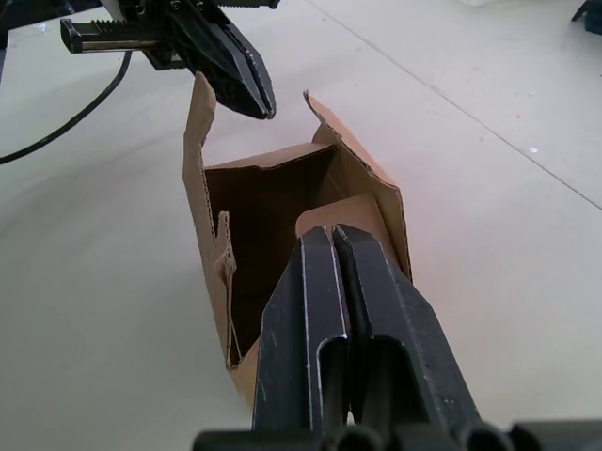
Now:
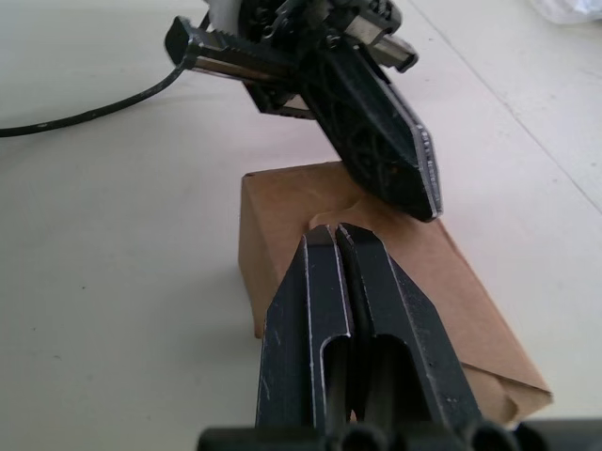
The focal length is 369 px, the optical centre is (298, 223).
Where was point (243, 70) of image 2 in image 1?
moved
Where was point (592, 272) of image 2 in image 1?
[519, 208]
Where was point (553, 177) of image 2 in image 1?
[480, 136]
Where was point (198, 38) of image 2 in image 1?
moved
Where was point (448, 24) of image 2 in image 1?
[374, 33]
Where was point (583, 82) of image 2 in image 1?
[505, 49]
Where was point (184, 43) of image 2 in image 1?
moved
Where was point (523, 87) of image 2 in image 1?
[447, 68]
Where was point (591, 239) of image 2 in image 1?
[518, 180]
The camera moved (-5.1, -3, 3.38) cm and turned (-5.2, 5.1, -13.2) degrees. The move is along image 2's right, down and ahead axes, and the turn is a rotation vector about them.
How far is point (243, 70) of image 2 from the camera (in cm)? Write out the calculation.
Match in image 1: it moved, so can't triangulate
Depth ≈ 12.4 cm
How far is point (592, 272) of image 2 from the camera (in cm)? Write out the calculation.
Match in image 1: (519, 208)
Lens distortion: too large to triangulate
Depth ≈ 21.4 cm
